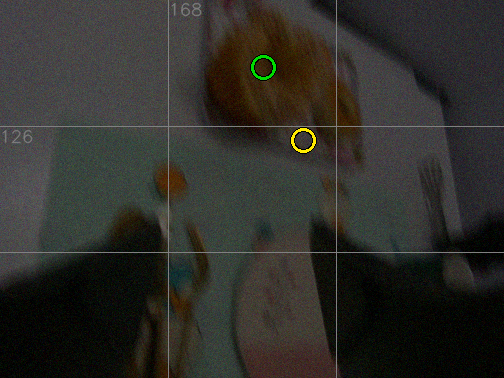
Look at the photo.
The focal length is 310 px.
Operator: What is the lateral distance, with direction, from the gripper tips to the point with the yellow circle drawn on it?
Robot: Right by 0.089 meters.
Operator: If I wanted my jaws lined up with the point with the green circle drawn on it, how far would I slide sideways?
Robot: Right by 0.024 meters.
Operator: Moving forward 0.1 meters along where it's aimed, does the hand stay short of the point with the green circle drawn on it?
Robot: Yes.
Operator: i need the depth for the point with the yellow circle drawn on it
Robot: 0.459 meters.
